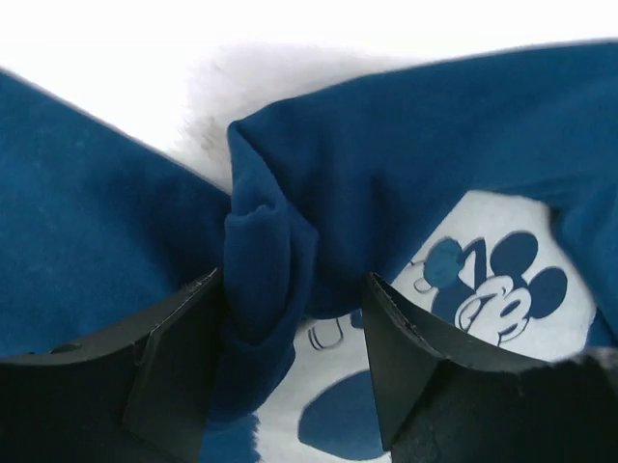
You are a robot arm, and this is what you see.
Q1. What's nearer the camera in this picture, pixel (294, 315) or pixel (404, 337)? Tell me briefly.
A1. Depth-wise, of pixel (294, 315) and pixel (404, 337), the nearer is pixel (404, 337).

Q2. What's the distance to pixel (248, 65) from the camera position? Use m. Tell me briefly.
A2. Pixel (248, 65) appears at a camera distance of 0.133 meters.

Q3. Figure out whether pixel (351, 158) or pixel (581, 222) is nearer the camera. Tell me briefly.
A3. Depth-wise, of pixel (581, 222) and pixel (351, 158), the nearer is pixel (351, 158).

Q4. In this image, is pixel (558, 256) over 0.4 meters away from the camera? Answer yes or no.
A4. No

